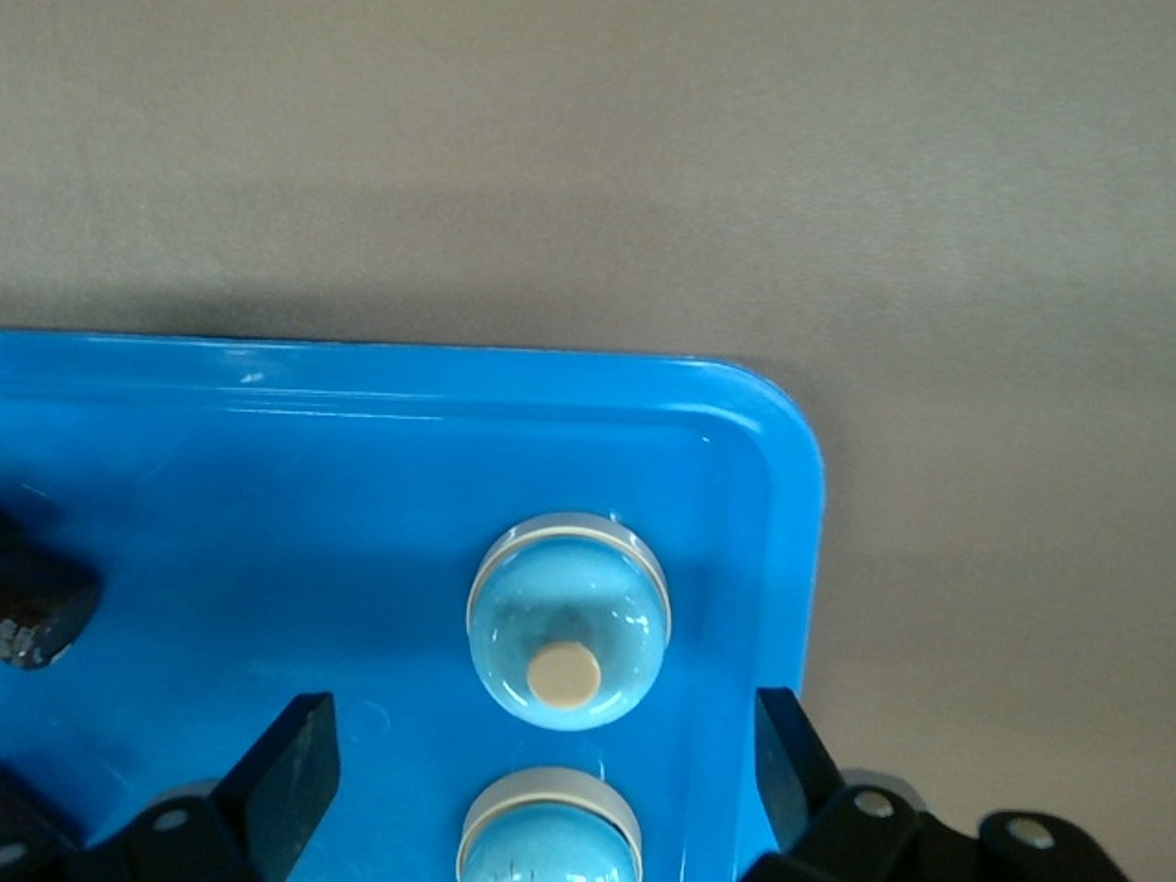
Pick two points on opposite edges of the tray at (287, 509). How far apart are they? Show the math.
True span ~ 22.6 cm
Opposite edges: (101, 603), (807, 628)
Span in the image = sqrt((807 - 101)**2 + (628 - 603)**2) = 706 px
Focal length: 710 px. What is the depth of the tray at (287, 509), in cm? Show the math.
Distance = focal length * true span / span in the image = 710 * 22.6 / 706 = 22.7 cm
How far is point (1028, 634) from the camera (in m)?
0.23
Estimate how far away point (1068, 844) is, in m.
0.09
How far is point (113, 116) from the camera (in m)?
0.20
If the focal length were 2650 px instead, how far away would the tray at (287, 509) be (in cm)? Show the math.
Distance = focal length * true span / span in the image = 2650 * 22.6 / 706 = 84.8 cm
